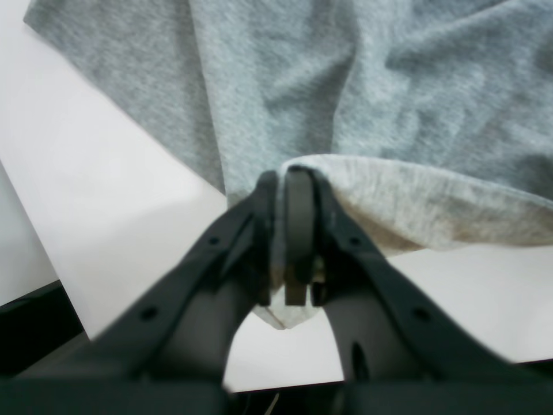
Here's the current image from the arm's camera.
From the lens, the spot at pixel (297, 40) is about 0.191 meters away.
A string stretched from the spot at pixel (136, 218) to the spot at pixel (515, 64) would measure 0.306 meters.
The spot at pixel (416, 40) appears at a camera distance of 0.170 meters.
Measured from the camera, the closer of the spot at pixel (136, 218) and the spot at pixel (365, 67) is the spot at pixel (365, 67).
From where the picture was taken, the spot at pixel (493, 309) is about 0.192 meters away.
